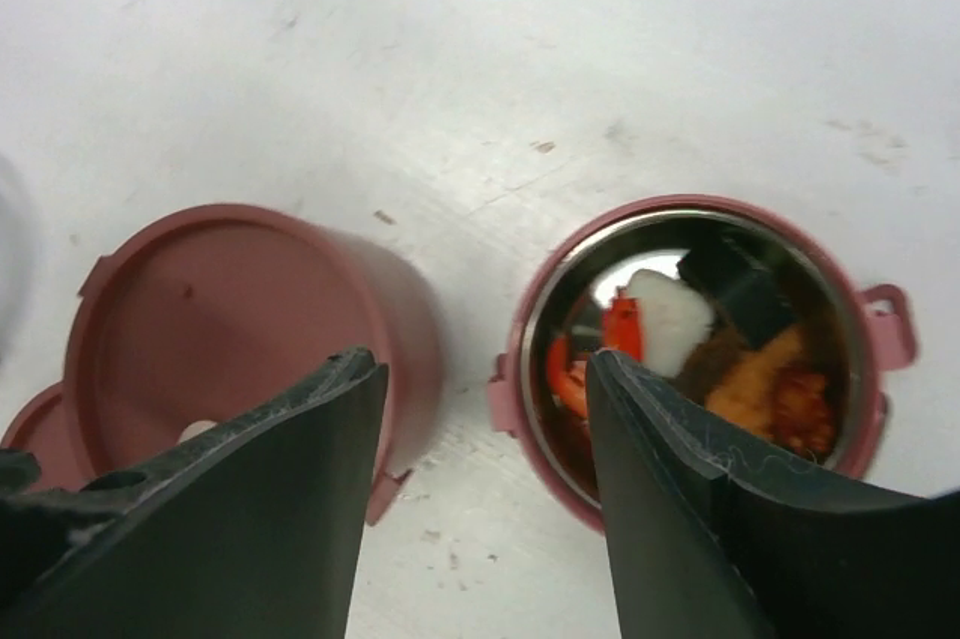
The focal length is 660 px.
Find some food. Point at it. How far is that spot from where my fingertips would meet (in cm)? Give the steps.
Where the fingertips would meet: at (481, 357), depth ≈ 14.9 cm
Food: at (674, 307), depth ≈ 28.9 cm
Ahead = object depth − fingertip depth = 28.9 − 14.9 = 14.0 cm
Right of the fingertips ≈ 8.3 cm
Down from the fingertips ≈ -0.5 cm
Total distance = √(ahead² + right² + down²) = √(14.0² + 8.3² + (-0.5)²) = 16.3 cm
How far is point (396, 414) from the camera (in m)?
0.251
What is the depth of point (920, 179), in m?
0.304
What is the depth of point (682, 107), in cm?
32.5
